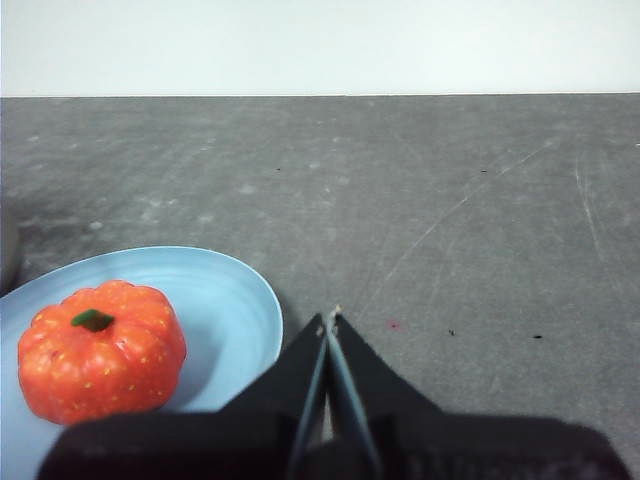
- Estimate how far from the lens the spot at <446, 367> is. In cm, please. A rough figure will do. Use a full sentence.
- The spot at <446, 367> lies at roughly 27 cm from the camera.
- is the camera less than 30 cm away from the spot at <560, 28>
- No
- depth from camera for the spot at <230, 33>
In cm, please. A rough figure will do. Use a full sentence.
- The depth of the spot at <230, 33> is 71 cm.
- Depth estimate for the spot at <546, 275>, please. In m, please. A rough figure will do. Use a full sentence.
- From the lens, the spot at <546, 275> is about 0.33 m away.
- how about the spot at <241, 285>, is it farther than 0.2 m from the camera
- Yes
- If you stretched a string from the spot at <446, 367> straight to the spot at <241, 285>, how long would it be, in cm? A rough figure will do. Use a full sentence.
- The spot at <446, 367> and the spot at <241, 285> sit about 15 cm from each other.
